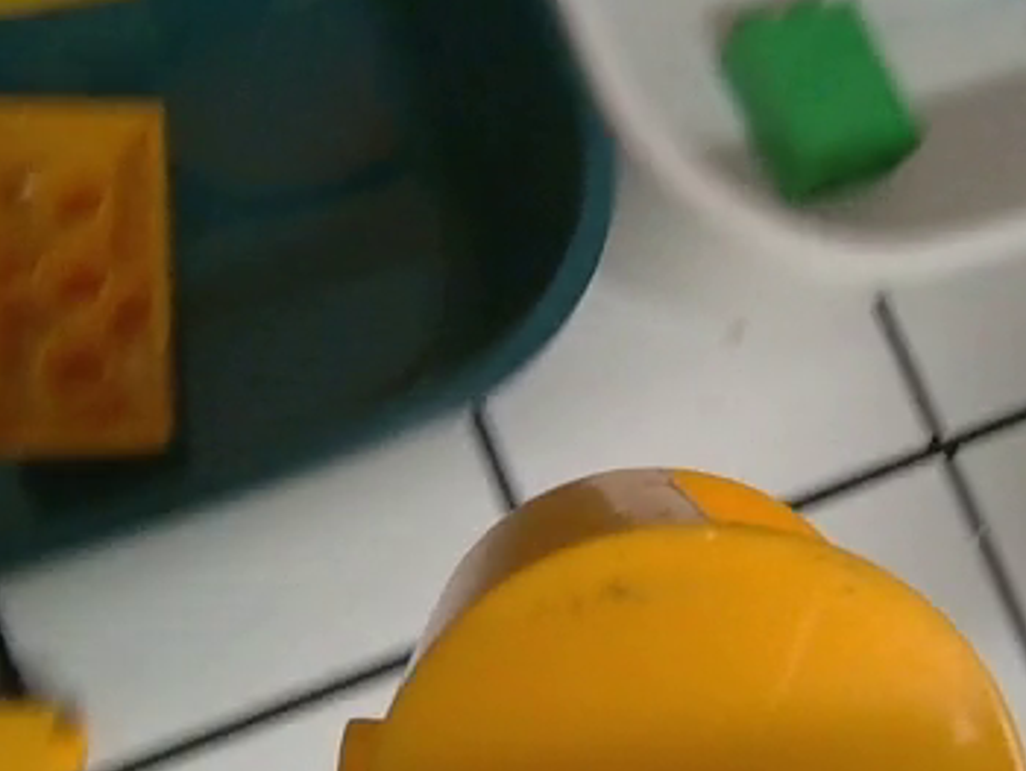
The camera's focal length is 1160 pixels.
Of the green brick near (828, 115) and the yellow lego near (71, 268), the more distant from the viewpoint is the green brick.
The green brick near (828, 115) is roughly 3.3 centimetres across.
